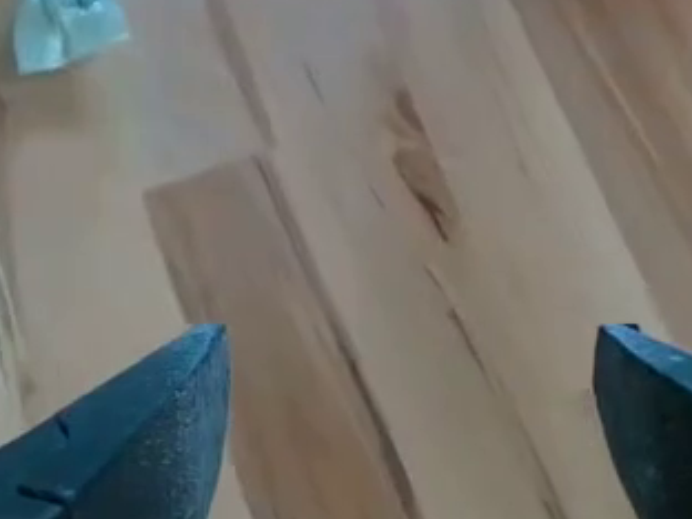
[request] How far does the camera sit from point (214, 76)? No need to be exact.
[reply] About 22 cm.
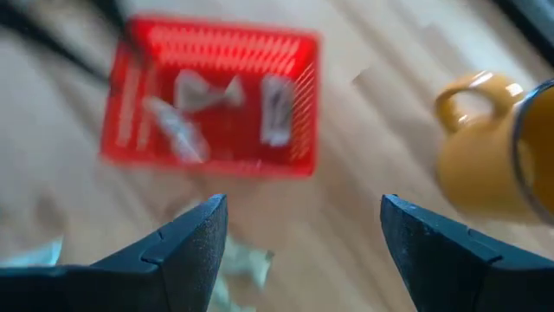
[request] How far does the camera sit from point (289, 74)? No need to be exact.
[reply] About 26 cm.
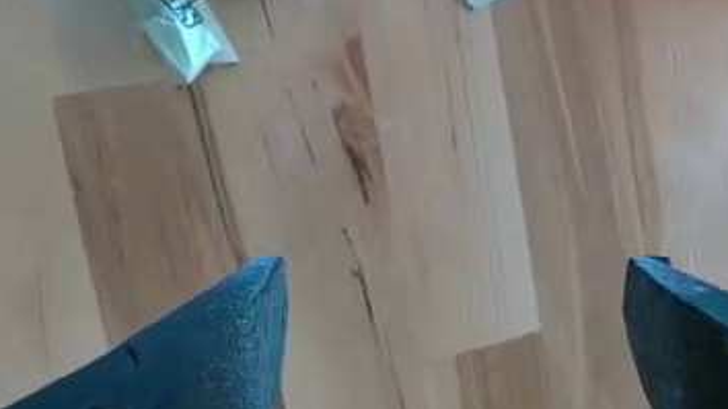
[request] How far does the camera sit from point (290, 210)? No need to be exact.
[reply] About 20 cm.
